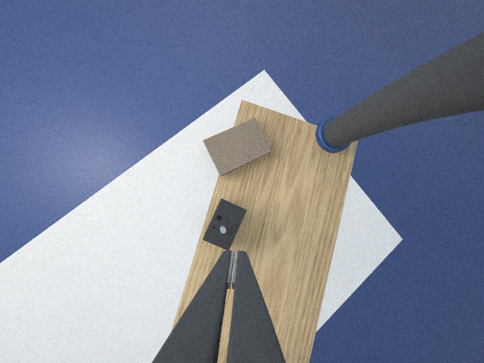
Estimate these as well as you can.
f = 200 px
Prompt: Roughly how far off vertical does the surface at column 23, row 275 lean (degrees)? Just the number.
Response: 90

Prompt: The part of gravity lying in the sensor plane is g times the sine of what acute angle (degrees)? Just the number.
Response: 9

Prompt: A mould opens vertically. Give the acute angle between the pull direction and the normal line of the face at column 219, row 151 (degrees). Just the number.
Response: 0

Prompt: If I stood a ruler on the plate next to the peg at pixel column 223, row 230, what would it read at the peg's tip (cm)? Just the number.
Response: 2

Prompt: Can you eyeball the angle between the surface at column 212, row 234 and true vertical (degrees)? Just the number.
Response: 90

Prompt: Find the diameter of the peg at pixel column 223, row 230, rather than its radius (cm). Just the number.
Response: 1

